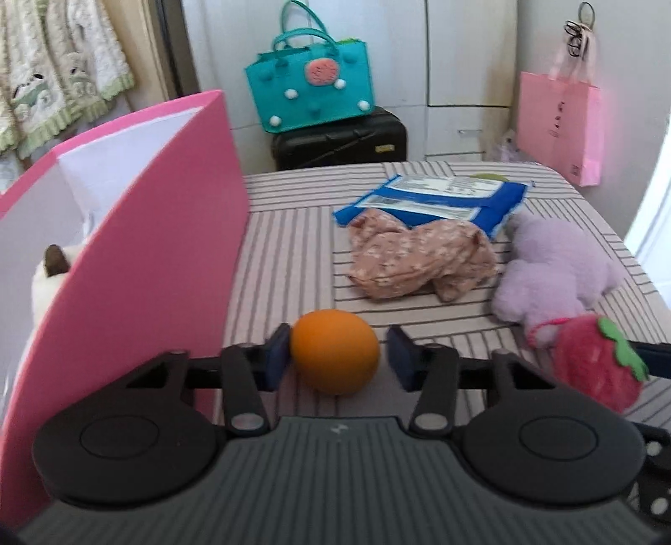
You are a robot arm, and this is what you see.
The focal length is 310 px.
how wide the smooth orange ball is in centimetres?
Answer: roughly 3.9 cm
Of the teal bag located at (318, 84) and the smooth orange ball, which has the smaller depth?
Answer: the smooth orange ball
